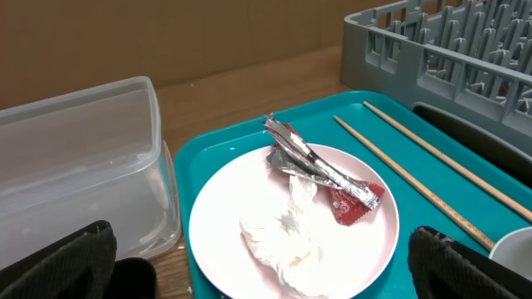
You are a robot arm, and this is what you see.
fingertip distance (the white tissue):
19.8cm
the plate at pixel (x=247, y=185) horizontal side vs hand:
Left
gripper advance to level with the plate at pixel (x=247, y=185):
19.8cm
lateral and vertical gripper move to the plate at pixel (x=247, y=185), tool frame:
1.7cm left and 12.6cm down
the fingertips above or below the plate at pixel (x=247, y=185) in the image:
Below
